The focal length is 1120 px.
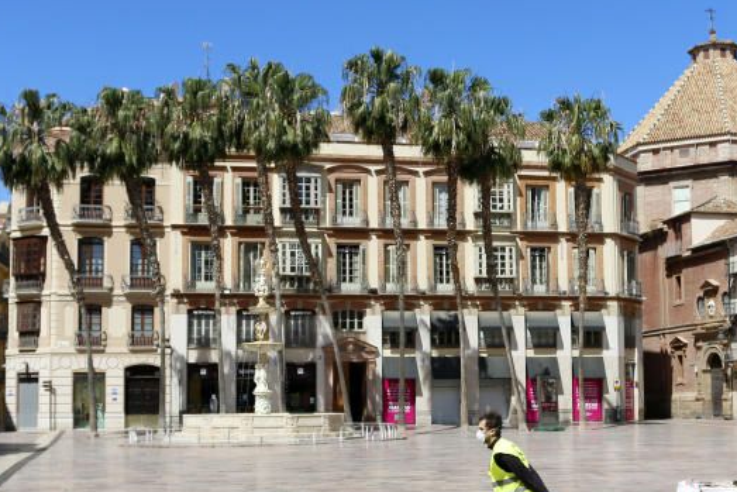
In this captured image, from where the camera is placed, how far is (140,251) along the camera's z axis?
189ft

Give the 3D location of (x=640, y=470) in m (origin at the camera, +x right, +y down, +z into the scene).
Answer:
(5.75, 4.73, 23.38)

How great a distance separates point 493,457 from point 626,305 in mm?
55011

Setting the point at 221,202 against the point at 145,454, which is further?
the point at 221,202

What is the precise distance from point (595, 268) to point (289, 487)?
4488cm

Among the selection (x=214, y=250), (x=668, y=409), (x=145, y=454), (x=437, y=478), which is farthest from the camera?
(x=668, y=409)

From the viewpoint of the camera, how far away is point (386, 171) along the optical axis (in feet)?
184

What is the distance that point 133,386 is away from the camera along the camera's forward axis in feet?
185

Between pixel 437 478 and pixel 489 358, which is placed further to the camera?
pixel 489 358

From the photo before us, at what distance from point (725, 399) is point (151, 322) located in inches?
1315

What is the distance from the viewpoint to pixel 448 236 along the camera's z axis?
52.2 metres

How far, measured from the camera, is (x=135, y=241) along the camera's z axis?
57775 mm

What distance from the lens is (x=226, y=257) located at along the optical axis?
5821 cm

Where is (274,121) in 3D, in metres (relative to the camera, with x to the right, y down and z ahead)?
(-3.88, -5.08, 46.83)

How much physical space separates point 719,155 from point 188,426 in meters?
47.5

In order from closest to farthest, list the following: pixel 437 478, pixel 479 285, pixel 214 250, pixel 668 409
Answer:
pixel 437 478 < pixel 214 250 < pixel 479 285 < pixel 668 409

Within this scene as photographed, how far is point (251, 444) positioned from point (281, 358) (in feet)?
47.7

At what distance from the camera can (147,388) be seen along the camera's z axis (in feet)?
186

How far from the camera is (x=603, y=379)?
199 feet

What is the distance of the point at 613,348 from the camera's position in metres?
61.2

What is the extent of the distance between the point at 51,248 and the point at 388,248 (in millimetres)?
17176

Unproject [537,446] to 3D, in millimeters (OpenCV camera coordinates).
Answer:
(5487, 6488, 36030)
